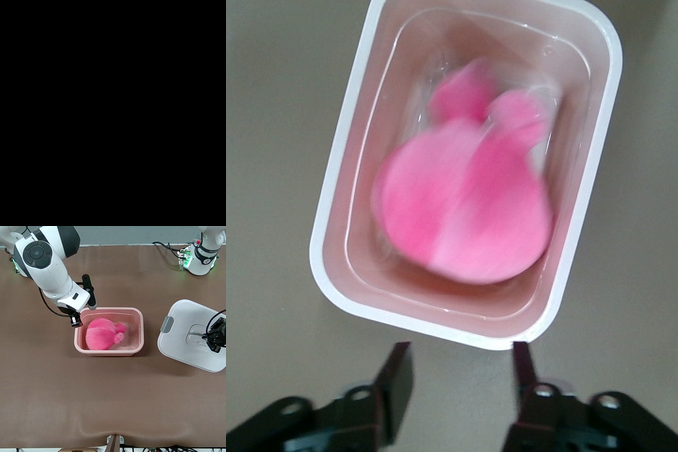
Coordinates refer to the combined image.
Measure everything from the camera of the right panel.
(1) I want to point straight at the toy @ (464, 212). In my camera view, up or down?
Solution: The gripper should go up.
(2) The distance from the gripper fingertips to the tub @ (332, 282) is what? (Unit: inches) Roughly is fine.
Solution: 8 inches in a straight line.
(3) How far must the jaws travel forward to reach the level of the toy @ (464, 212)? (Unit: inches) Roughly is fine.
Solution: Roughly 7 inches ahead of the tips.
